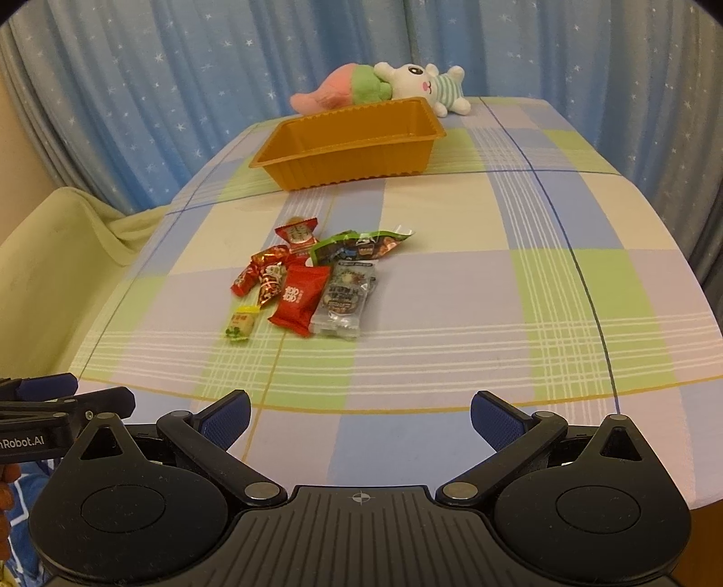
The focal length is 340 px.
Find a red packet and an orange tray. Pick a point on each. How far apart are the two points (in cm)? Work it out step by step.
Red packet: at (305, 284), depth: about 31.2 cm
Orange tray: at (367, 131), depth: about 55.5 cm
Gap in the image plane: about 31.1 cm
Depth gap = 55.5 - 31.2 = 24.3 cm
Total distance = sqrt(gap in the image plane^2 + depth gap^2) = sqrt(31.1^2 + 24.3^2) = 39.5 cm
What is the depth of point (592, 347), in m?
0.239
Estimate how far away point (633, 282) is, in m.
0.266
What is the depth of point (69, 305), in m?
0.940
